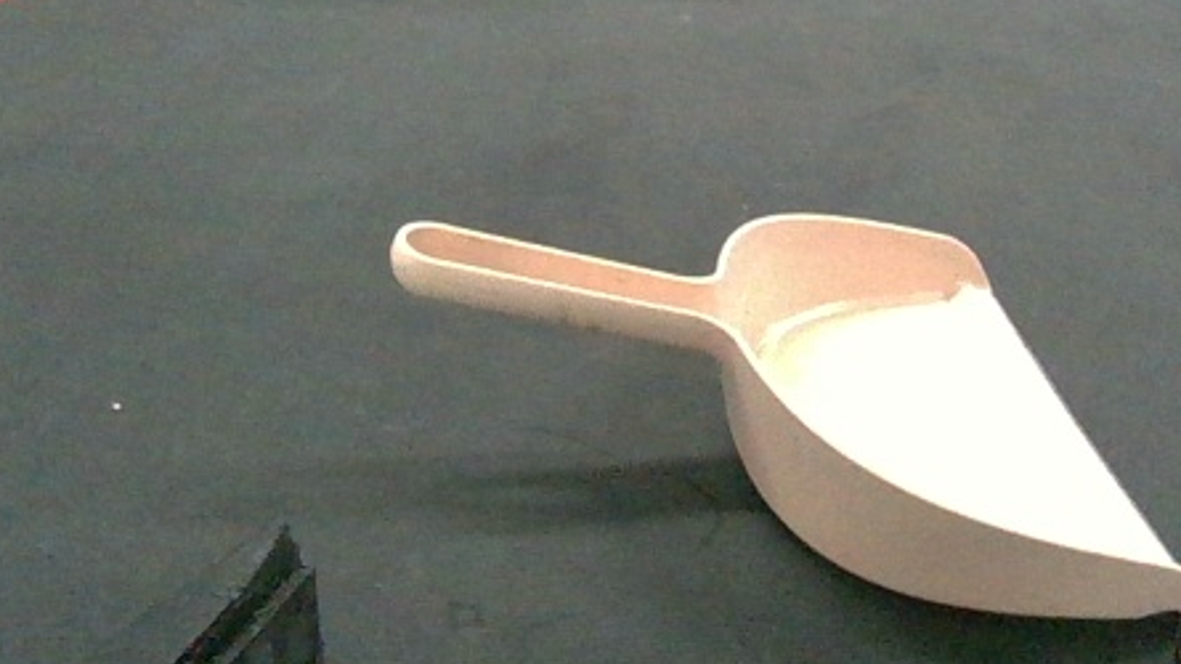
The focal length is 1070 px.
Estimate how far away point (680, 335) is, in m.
0.389
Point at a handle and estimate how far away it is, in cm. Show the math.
Location: (447, 261)
Endpoints: (391, 251), (718, 319)
Apparent span = √((718 - 391)² + (319 - 251)²) = 334 px
True span ≈ 11.8 cm
Distance = focal length × true span / apparent span = 1070 × 11.8 / 334 = 37.8 cm
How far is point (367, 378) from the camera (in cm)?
47.2
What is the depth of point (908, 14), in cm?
105.0
